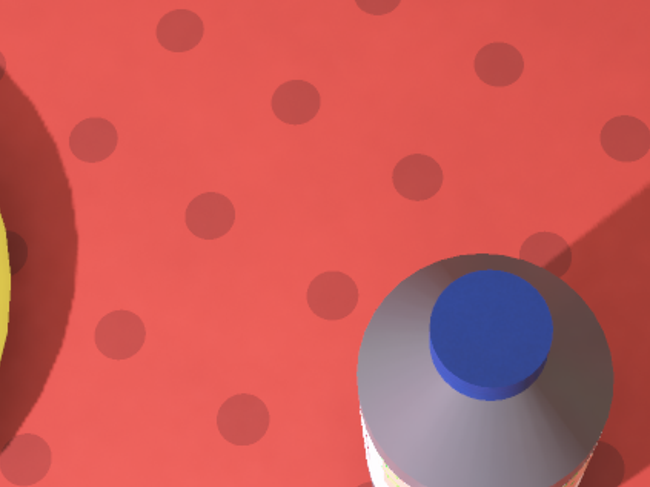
Distance from the bottle @ (481, 403) to the point at (632, 180)?

My estimate is 176 mm.

What's the distance to the bottle @ (481, 403) from the camera position?

Around 416 mm.

How far from the camera would you say the point at (632, 180) is?

It's roughly 567 mm from the lens.

Which one is less deep in the scene, the point at (451, 415) or the point at (112, 123)?

The point at (451, 415) sits closer.

Guess how far the point at (638, 40) is from the lens.

Depth: 585 mm.

If you measured straight from the point at (451, 415) to the point at (341, 360) with a ruler, what would you get?

I'd say 133 mm.

